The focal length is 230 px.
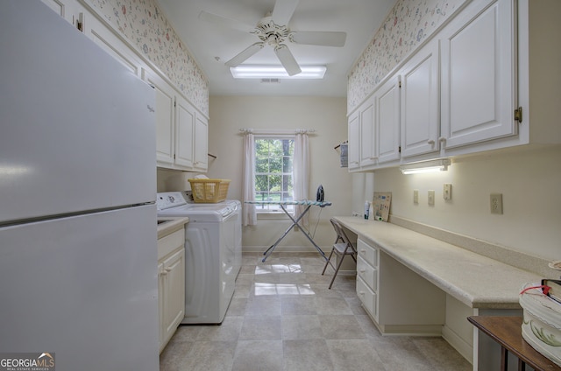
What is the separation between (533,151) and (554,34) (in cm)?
50

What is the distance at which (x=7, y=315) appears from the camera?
0.42 metres

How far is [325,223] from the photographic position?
383 centimetres

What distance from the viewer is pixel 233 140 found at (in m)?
3.78

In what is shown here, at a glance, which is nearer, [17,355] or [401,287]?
[17,355]

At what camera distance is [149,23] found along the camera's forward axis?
169 cm

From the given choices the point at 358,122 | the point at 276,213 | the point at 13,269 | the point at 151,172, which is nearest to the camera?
the point at 13,269

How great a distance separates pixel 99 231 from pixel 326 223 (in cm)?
349

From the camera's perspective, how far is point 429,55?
1357mm

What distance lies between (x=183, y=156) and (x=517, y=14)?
2.36m

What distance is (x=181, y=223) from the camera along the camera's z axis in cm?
165

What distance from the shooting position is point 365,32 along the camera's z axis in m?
2.21

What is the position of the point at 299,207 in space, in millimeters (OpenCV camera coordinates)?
(307, 364, 3682)

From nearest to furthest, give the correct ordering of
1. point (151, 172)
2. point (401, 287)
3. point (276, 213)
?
point (151, 172) < point (401, 287) < point (276, 213)

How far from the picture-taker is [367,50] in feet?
7.77

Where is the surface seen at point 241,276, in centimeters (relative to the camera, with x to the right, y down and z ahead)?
(-49, 114, 284)

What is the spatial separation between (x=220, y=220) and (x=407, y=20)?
2066 millimetres

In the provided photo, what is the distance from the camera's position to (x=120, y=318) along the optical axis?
704mm

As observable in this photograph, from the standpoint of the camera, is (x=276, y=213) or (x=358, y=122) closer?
(x=358, y=122)

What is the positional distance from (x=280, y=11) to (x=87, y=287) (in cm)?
194

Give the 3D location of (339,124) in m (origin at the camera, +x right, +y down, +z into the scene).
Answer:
(1.00, -1.03, 3.81)

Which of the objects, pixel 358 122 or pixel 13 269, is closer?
pixel 13 269

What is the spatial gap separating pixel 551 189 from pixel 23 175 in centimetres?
181
